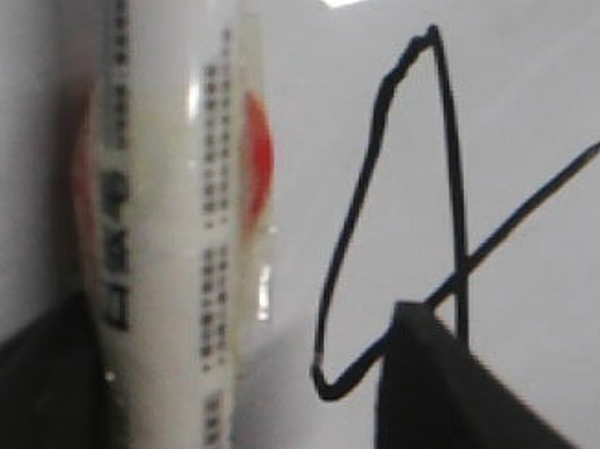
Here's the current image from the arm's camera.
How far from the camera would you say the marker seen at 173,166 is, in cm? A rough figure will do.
9cm
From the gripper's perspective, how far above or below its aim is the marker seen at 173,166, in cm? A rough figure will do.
4cm up
